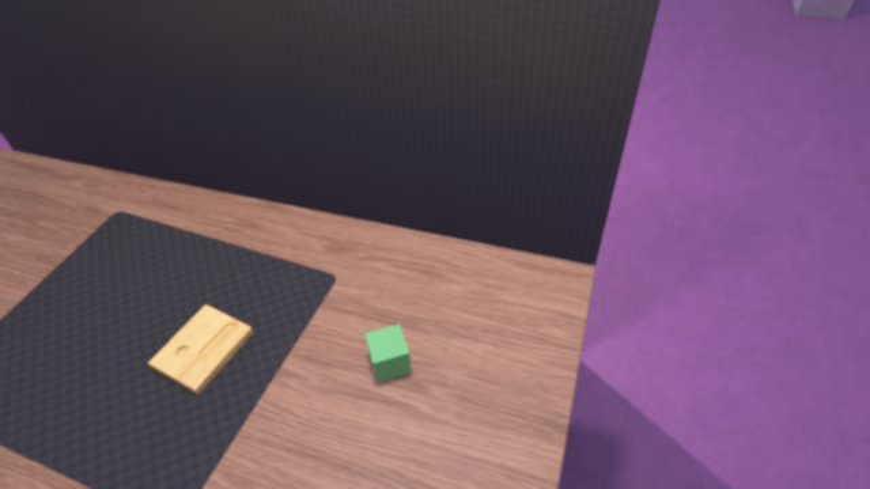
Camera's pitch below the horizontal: 48°
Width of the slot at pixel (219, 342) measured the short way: 0.026 m
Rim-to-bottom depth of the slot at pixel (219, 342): 0.003 m
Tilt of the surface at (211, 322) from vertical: 90°
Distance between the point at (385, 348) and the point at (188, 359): 0.270 m
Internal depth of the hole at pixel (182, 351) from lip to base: 0.006 m
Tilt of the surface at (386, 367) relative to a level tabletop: 89°
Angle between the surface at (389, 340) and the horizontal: 0°
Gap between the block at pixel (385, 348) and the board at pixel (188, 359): 0.170 m
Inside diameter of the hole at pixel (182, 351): 0.018 m
